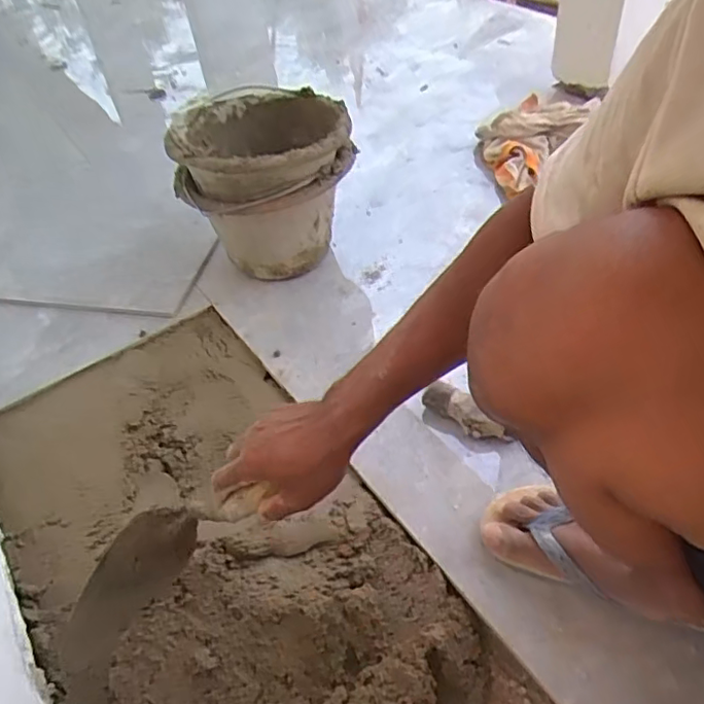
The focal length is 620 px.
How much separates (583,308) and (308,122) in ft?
2.83

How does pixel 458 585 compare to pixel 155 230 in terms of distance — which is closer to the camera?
pixel 458 585

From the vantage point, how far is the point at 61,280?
101.2 centimetres

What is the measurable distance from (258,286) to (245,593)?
19.29 inches

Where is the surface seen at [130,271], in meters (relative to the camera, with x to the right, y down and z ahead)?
(-0.354, -0.129, 0.995)

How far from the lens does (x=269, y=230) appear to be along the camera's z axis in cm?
84.2

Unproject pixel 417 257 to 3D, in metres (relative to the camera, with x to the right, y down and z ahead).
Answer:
(0.105, -0.151, 0.997)

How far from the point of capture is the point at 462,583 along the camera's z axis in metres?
0.61

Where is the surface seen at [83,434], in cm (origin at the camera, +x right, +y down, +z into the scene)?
(-33.9, 10.5, 78.8)

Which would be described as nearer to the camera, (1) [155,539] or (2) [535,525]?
(1) [155,539]

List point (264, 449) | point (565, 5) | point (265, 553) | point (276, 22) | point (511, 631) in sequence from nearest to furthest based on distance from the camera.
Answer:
point (264, 449)
point (511, 631)
point (265, 553)
point (565, 5)
point (276, 22)

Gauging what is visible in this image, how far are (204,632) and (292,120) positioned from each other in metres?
0.76

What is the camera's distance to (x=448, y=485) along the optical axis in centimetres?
69.3

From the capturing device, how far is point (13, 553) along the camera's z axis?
0.69 metres

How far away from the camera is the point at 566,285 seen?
25.1 cm

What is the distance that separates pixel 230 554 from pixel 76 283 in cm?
57.5

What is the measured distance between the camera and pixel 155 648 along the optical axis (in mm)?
569

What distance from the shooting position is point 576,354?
0.24 metres

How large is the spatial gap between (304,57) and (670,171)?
155.5 cm

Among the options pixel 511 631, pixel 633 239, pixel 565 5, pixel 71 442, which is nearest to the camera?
pixel 633 239

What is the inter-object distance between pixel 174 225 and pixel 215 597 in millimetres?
694

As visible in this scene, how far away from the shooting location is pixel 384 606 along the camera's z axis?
24.18 inches

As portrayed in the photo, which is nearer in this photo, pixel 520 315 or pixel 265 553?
pixel 520 315
